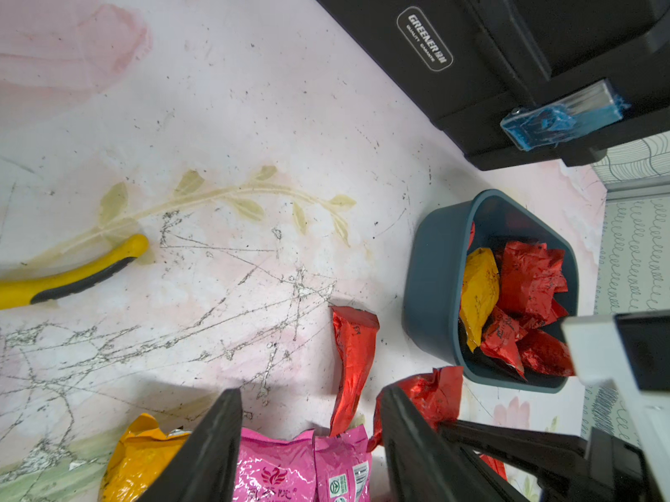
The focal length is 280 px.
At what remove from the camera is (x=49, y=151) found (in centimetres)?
14.1

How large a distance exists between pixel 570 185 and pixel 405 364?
1.592 ft

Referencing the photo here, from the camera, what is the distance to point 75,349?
0.148 meters

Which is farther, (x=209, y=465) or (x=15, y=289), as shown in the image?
(x=15, y=289)

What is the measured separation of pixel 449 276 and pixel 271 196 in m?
0.160

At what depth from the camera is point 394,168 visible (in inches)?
11.56

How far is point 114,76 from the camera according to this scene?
0.158 meters

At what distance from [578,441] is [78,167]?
327 mm

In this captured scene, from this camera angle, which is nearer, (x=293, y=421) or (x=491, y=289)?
(x=293, y=421)

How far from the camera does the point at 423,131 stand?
0.319 metres

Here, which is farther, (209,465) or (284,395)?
(284,395)

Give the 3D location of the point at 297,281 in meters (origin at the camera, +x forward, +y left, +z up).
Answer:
(0.229, 0.031, -0.023)

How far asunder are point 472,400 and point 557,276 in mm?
171

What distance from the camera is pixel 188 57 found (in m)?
0.182

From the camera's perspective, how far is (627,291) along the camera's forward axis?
2.098 ft

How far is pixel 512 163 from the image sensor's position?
339 millimetres

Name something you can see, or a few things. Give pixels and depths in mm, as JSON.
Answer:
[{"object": "orange tea bag", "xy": [478, 291], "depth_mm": 314}, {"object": "teal-blue storage box", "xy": [433, 277], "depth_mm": 263}]

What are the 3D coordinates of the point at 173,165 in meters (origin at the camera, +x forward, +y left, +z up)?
(0.177, 0.107, 0.053)
